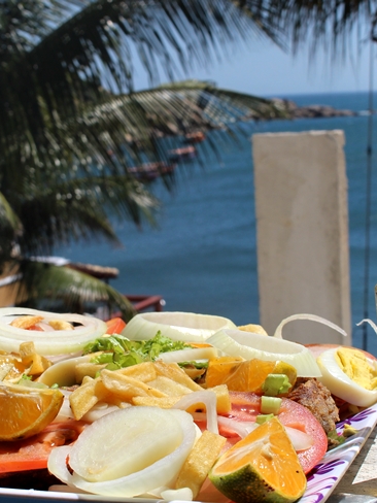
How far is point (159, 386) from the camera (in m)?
0.517
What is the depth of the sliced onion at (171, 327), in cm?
64.1
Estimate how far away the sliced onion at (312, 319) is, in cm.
61.1
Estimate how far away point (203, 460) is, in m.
0.453
